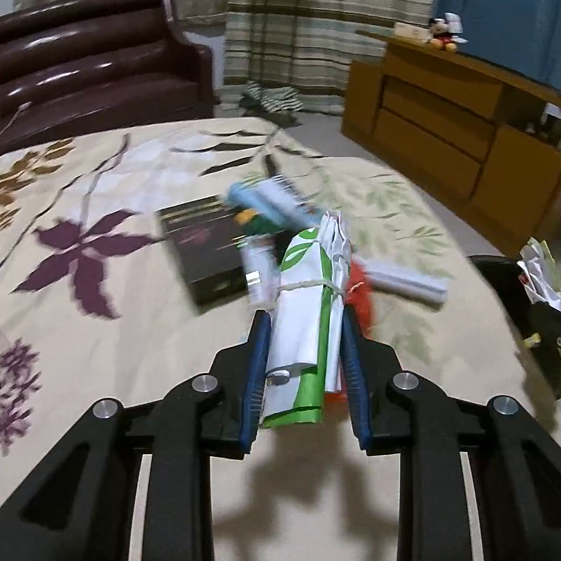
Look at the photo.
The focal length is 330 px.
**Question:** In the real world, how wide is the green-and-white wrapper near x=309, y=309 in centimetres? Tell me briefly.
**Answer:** 2.3 centimetres

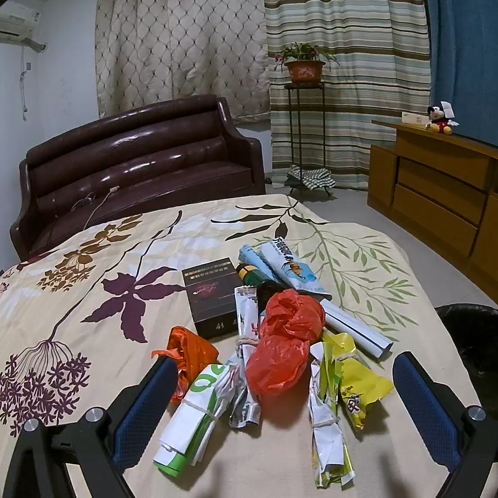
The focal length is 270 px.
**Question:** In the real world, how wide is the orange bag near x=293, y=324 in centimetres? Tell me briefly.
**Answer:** 3.5 centimetres

